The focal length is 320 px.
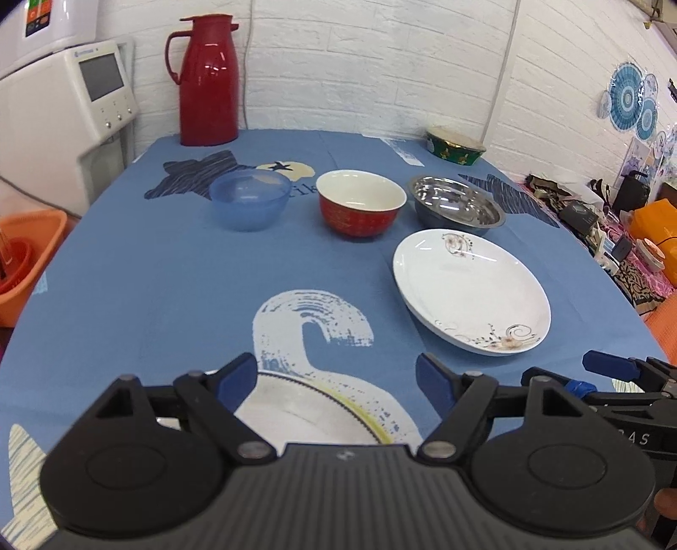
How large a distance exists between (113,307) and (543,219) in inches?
27.54

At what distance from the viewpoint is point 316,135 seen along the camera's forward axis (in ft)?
2.230

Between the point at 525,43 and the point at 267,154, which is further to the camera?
the point at 525,43

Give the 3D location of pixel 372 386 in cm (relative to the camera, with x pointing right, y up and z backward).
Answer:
(1.7, -8.0, -23.2)

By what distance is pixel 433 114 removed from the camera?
74.0cm

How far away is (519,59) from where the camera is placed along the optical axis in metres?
0.633

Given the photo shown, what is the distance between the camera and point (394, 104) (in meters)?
0.707

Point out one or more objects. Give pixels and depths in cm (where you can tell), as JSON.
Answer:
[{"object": "steel bowl", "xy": [457, 205], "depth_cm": 44.1}, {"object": "blue cloth", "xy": [148, 274], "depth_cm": 27.7}, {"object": "white floral plate", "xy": [469, 287], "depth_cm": 33.5}, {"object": "orange basin", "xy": [50, 236]}, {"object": "blue plastic bowl", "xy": [249, 199]}, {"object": "green bowl", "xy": [455, 145], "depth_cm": 65.2}]

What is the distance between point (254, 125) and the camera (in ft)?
2.221

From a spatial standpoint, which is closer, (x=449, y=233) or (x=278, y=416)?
(x=278, y=416)

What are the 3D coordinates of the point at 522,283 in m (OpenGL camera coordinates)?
(0.200, -0.003, -0.327)

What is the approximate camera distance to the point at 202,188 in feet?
1.384

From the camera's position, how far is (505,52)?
24.48 inches

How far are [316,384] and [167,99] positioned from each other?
735 mm

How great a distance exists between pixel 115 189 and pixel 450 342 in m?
0.531

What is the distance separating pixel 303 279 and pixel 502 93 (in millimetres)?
818

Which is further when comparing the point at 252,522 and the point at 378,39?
the point at 378,39

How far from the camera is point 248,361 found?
0.411ft
